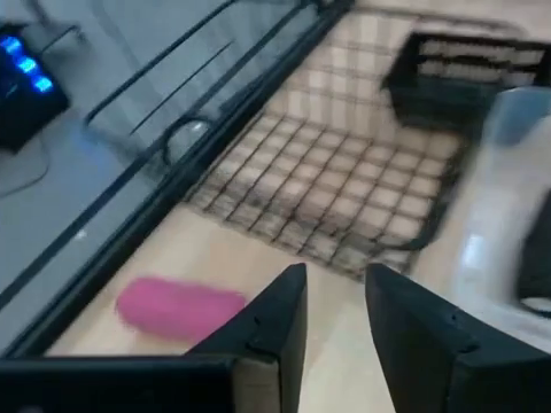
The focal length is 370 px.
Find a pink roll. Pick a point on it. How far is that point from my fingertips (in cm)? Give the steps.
Where the fingertips would meet: at (337, 275), depth ≈ 11.0 cm
Pink roll: at (178, 310), depth ≈ 27.6 cm
Forward = object depth - fingertip depth = 27.6 - 11.0 = 16.6 cm
Right of the fingertips ≈ -10.3 cm
Down from the fingertips ≈ 5.5 cm
Straight-line distance = √(forward² + right² + down²) = √(16.6² + (-10.3)² + 5.5²) = 20.3 cm
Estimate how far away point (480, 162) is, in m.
0.35
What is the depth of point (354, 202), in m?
0.35
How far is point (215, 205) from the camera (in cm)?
37.4
